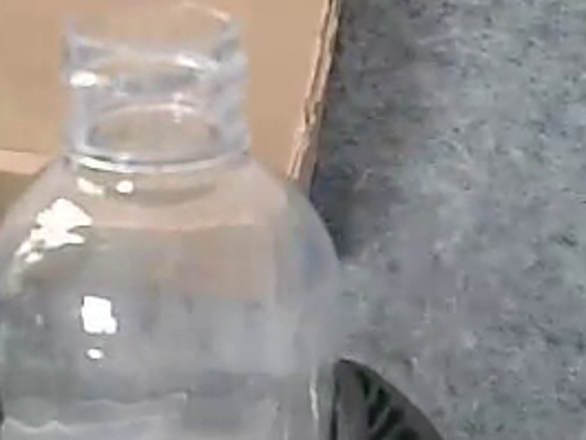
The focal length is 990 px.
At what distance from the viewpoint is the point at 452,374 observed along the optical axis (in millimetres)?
233

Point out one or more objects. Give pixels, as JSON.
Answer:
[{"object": "uncapped bottle", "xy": [149, 248]}]

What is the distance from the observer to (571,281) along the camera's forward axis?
0.241m

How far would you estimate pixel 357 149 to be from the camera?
26.3cm

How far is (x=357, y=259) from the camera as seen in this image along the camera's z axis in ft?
0.815

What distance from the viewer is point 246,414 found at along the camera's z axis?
125 mm

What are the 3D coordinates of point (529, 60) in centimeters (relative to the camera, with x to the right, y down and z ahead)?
(6.2, -4.2, 27.1)

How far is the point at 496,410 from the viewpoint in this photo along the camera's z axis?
0.229 m

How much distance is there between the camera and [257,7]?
0.938ft

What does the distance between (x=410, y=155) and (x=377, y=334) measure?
0.050m

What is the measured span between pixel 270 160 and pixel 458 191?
0.159 ft

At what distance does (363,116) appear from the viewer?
0.878 feet

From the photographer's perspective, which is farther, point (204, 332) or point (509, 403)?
point (509, 403)

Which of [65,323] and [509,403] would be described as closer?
[65,323]

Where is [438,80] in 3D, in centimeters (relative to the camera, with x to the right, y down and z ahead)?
(3.9, -3.7, 27.0)

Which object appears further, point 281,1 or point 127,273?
point 281,1

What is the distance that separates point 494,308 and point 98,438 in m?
0.137

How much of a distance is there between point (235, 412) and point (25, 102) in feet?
0.585
